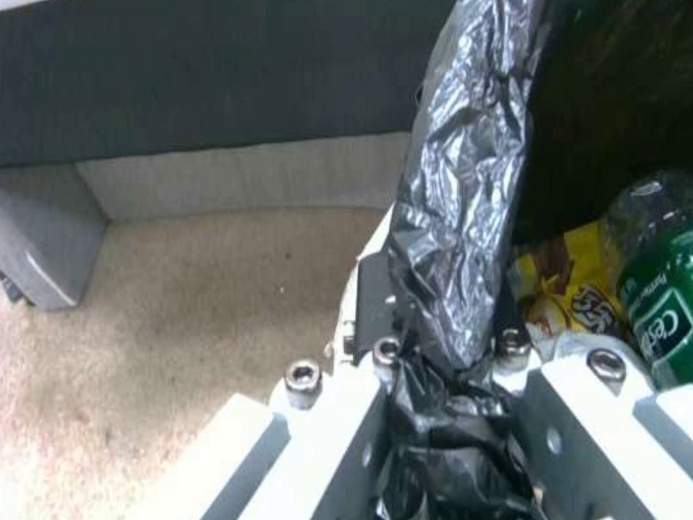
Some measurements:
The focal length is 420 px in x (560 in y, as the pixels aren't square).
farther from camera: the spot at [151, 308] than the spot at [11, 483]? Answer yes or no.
yes
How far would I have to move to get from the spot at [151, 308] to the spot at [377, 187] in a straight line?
0.334 m
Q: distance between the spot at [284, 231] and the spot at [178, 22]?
0.323 m
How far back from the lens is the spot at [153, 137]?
0.406 m
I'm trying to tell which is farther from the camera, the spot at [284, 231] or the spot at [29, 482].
the spot at [284, 231]
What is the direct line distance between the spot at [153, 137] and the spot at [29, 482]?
0.320 m
